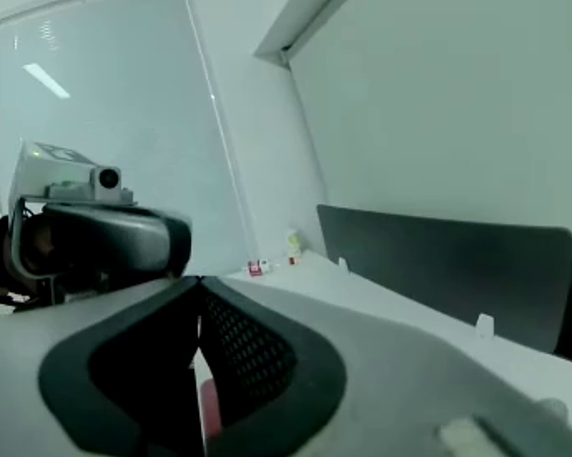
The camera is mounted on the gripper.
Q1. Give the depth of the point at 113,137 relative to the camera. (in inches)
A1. 36.1

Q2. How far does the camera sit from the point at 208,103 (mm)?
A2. 1081

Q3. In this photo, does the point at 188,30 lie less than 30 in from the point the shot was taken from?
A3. nope

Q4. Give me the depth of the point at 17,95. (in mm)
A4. 643

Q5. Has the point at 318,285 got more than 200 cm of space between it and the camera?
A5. nope

